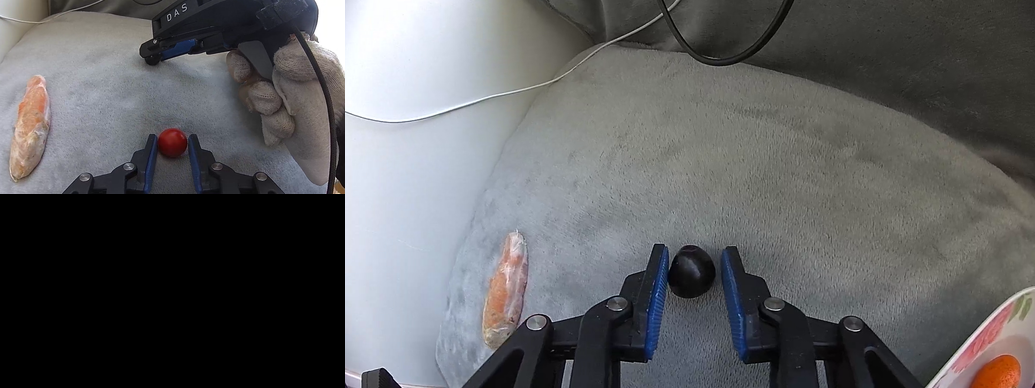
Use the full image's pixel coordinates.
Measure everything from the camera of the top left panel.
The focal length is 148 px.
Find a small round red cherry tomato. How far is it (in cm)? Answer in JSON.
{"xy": [173, 143], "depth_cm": 11.3}
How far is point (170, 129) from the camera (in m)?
0.122
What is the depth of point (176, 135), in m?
0.116
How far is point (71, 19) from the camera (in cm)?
19.2
